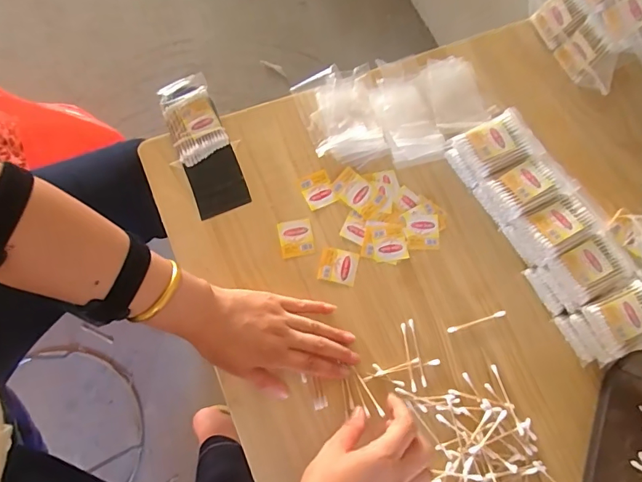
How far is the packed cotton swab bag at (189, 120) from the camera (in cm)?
55.3
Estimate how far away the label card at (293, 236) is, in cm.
52.7
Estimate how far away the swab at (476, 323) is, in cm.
51.0
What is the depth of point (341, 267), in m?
0.515
